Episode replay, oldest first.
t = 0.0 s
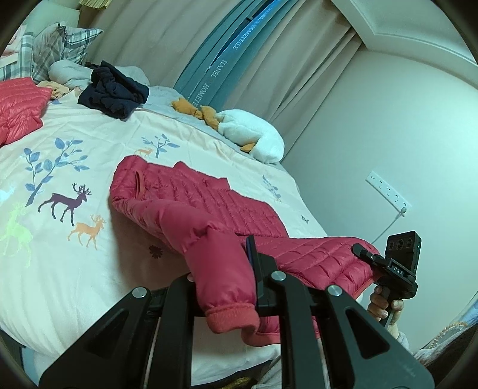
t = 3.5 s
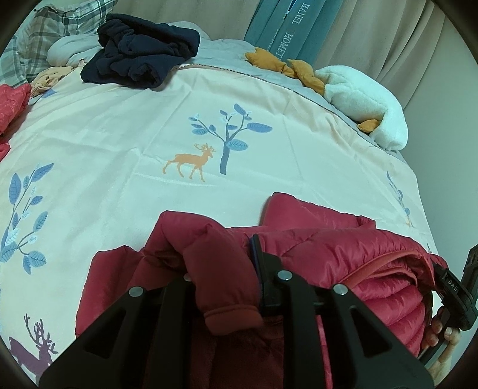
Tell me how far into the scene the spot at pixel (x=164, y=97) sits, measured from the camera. About 13.4in.
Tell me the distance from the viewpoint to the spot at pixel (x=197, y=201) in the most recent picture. The depth is 8.2in.
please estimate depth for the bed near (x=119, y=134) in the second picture Maybe 9.1in.
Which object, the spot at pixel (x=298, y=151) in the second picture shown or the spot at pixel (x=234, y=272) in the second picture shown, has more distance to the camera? The spot at pixel (x=298, y=151) in the second picture shown is further away.
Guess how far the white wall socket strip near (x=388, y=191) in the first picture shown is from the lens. About 37.1in from the camera.
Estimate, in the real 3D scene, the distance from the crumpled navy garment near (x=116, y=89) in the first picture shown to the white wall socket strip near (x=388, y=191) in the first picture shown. Approximately 64.1in.
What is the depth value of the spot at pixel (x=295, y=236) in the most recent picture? Looks like 5.3in.
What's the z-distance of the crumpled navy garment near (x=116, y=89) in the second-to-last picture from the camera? Roughly 21.4in from the viewpoint.
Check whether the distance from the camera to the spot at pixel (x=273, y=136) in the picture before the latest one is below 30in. No
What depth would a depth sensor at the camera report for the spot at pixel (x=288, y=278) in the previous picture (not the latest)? 3.1in from the camera.
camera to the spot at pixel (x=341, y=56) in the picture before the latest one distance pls The spot at pixel (x=341, y=56) in the picture before the latest one sits about 52.3in away.
